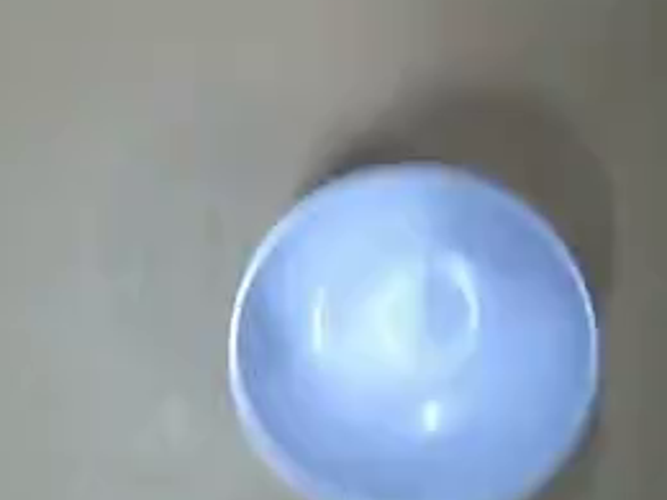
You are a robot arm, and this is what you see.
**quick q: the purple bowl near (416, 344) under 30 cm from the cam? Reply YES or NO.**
NO.

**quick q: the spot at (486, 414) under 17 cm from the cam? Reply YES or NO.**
NO.

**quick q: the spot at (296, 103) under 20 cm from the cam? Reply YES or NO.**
NO.

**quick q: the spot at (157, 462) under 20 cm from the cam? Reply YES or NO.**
NO.

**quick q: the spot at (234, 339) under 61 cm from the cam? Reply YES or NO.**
YES.

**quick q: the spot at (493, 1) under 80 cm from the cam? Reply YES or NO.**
YES.

